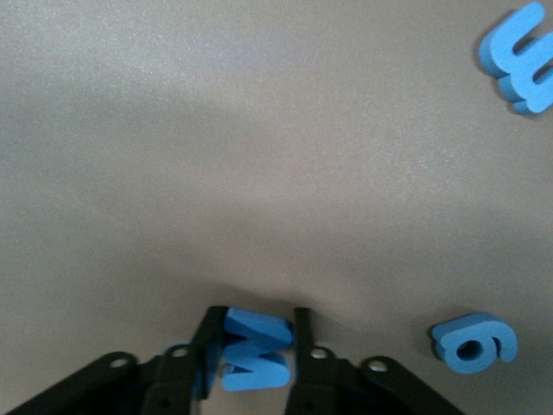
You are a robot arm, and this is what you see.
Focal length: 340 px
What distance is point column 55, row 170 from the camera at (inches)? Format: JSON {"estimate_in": 5.7}
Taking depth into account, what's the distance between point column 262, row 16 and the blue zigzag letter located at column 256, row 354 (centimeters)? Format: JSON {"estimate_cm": 14.0}
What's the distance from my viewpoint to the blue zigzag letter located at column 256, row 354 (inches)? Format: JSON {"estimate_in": 5.7}
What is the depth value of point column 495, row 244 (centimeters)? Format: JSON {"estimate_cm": 14.9}
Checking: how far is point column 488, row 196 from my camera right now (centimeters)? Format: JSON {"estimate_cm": 14.5}
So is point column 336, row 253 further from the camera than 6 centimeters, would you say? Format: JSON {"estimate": true}
